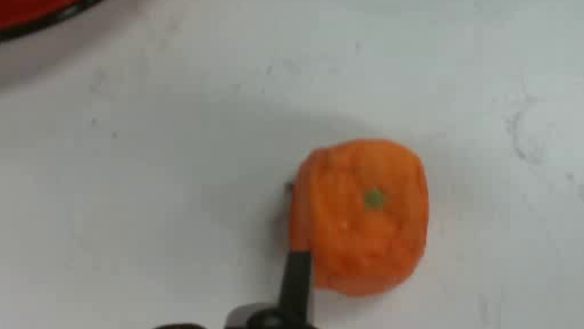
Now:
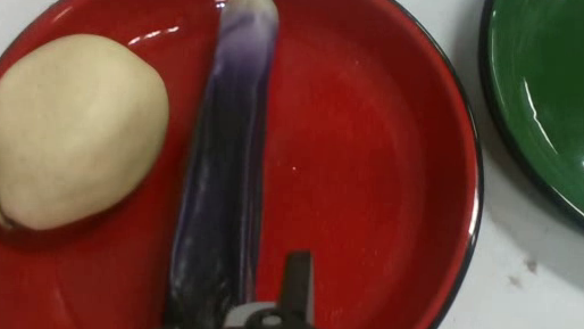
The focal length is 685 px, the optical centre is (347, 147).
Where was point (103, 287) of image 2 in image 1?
out of view
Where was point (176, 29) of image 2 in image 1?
out of view
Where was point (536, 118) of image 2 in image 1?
out of view
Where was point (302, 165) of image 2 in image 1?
out of view
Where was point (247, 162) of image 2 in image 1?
out of view
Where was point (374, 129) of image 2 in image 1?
out of view
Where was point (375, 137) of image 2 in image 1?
out of view
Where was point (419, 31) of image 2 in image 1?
out of view
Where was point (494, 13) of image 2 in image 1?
out of view
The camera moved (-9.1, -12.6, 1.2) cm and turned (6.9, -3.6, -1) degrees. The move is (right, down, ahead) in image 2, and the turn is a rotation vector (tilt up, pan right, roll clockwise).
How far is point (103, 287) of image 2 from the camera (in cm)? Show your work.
Match in image 1: out of view, so can't triangulate
Depth ≈ 32.5 cm
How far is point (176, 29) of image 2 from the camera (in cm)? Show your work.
Match in image 1: out of view, so can't triangulate
Depth ≈ 37.3 cm
